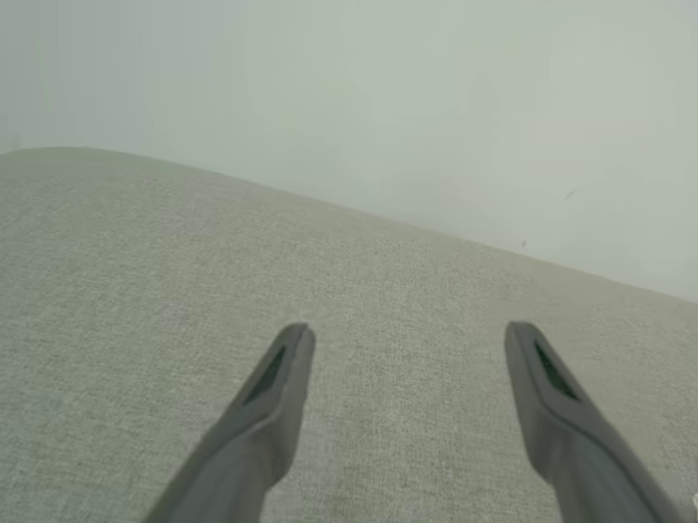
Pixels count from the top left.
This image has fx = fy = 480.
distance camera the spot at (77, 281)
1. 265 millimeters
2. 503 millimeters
1

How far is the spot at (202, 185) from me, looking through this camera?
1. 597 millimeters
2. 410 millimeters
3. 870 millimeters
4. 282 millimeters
2

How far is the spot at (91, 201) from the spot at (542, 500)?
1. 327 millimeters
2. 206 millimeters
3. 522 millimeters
1

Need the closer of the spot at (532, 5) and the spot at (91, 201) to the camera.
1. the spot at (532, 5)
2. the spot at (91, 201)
2

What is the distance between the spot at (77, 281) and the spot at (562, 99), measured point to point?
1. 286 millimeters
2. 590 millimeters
2

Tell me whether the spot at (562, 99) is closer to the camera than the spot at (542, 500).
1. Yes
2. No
2

